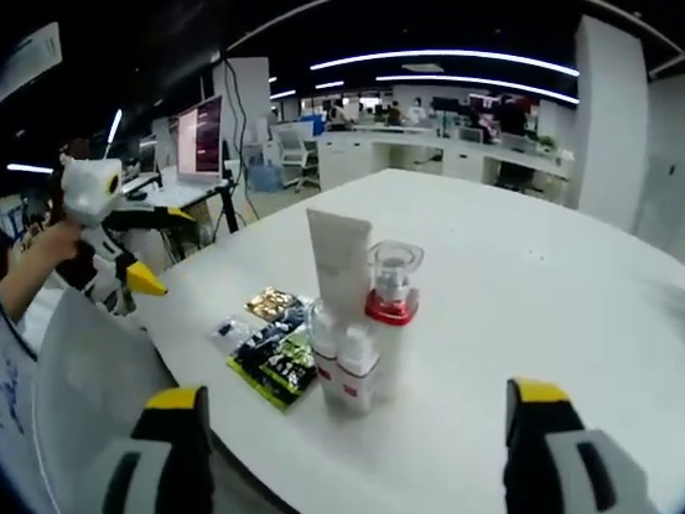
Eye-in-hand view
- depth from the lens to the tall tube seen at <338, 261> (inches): 7.8
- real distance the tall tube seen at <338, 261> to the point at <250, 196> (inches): 142.1
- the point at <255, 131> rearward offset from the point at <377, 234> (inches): 119.7
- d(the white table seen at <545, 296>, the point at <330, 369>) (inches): 15.3
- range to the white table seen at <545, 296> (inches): 13.6
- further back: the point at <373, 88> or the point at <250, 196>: point at <373, 88>
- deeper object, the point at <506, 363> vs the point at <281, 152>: point at <281, 152>
